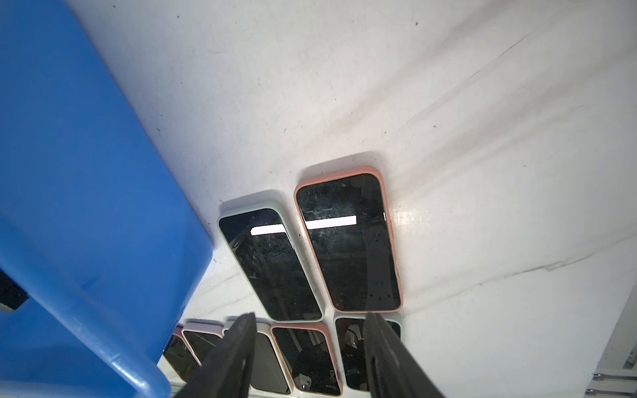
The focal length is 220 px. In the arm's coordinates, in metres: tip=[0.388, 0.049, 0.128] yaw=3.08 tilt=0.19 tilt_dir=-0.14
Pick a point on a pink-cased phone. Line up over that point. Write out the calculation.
Pink-cased phone: at (366, 169)
Where the gripper would land: (335, 208)
Gap right in the picture ≈ 0.021 m
Gap up in the picture ≈ 0.033 m
Picture right, in the arm's axes = (cos(yaw), sin(yaw)) = (cos(3.08), sin(3.08)) = (-0.998, 0.062)
Picture up, in the arm's axes = (-sin(yaw), cos(yaw)) = (-0.062, -0.998)
Move = gap right × picture right + gap up × picture up = 0.021 × (-0.998, 0.062) + 0.033 × (-0.062, -0.998) = (-0.023, -0.032) m
New position = tip + move = (0.388, 0.049) + (-0.023, -0.032) = (0.365, 0.017) m
Length of the move = √((-0.023)² + (-0.032)²) = 0.039 m
Already lined up (within 0.02 m)? 0.039 ≥ 0.02, so no
